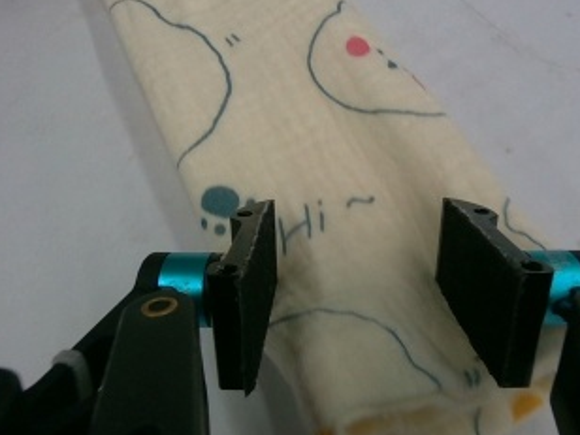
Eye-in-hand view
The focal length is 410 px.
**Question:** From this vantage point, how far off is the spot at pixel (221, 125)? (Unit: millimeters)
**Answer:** About 131 mm from the camera.

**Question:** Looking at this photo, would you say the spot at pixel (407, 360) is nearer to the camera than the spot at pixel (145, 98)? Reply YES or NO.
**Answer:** YES

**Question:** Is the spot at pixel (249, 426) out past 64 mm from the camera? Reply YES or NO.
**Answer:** YES

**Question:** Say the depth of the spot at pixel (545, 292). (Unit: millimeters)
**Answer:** It's roughly 63 mm from the lens.

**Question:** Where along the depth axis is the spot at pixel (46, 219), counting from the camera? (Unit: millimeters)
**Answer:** I'd say 138 mm.

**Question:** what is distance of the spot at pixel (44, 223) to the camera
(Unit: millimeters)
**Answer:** Depth: 137 mm.

